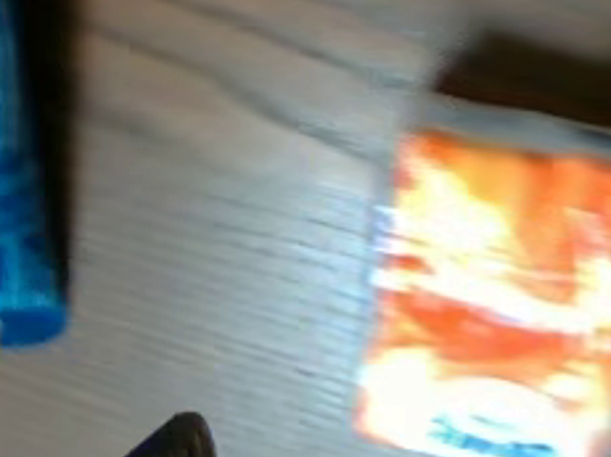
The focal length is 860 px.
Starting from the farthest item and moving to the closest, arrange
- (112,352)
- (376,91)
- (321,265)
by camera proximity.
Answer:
1. (112,352)
2. (321,265)
3. (376,91)

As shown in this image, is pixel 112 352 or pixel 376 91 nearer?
pixel 376 91

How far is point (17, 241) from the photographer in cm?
21.2

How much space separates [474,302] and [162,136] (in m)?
0.088

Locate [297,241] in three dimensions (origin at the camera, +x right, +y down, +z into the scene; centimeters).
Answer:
(-0.1, 0.3, 20.9)

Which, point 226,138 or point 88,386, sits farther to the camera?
point 88,386

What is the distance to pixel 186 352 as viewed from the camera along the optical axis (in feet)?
0.766

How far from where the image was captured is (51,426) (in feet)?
0.851

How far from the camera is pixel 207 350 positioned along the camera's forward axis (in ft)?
0.757

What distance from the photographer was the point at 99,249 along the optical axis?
230 mm

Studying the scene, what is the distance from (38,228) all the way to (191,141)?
4.2cm

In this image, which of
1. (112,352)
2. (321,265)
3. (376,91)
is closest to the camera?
(376,91)

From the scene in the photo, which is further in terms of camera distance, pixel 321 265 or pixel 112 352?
pixel 112 352

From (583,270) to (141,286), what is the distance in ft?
0.390

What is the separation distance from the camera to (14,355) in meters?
0.253

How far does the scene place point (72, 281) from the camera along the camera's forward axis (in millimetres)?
236

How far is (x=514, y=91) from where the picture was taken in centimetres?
17.5

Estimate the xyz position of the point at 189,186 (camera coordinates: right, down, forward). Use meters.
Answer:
(-0.027, -0.010, 0.213)

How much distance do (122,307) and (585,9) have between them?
0.139m

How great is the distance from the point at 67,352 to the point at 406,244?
12.0 centimetres

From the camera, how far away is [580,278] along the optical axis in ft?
0.509

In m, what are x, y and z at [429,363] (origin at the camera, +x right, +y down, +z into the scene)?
(0.025, 0.027, 0.173)

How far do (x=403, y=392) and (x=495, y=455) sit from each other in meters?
0.023
